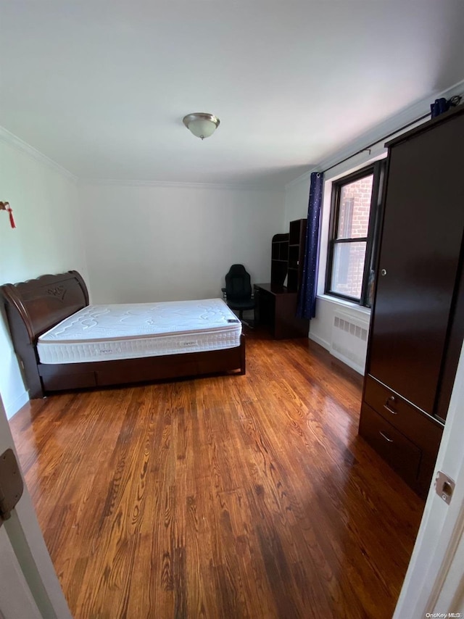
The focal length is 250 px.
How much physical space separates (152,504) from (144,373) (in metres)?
1.32

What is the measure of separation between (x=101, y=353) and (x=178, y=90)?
222 cm

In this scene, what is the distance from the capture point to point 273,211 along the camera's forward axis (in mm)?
4598

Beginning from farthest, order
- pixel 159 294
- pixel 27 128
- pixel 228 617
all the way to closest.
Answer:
pixel 159 294, pixel 27 128, pixel 228 617

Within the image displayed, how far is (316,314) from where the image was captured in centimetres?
375

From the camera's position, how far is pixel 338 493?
1.48m

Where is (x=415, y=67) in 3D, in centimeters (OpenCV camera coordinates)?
(110, -146, 153)

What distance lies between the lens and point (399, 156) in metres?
1.47

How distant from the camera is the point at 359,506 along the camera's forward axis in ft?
4.62

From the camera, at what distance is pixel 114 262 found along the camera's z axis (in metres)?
4.22

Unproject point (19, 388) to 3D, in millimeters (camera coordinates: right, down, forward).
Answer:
(-1954, 725, 2350)

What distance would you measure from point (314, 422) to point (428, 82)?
254 cm

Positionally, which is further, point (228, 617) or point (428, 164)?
point (428, 164)

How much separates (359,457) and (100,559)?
5.18 feet

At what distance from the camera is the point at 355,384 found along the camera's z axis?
2637 mm

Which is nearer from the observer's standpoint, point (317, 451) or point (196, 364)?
point (317, 451)

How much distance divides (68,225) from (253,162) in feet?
8.71

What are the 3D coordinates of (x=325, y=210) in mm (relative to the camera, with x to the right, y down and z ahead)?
(1252, -1320, 3400)

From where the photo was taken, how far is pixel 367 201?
2891 mm

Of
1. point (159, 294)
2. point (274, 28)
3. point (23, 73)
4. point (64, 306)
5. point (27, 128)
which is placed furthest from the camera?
point (159, 294)

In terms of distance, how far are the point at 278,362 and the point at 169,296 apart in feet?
7.77

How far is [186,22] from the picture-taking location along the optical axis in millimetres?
1207

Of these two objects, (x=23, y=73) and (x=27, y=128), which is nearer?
(x=23, y=73)
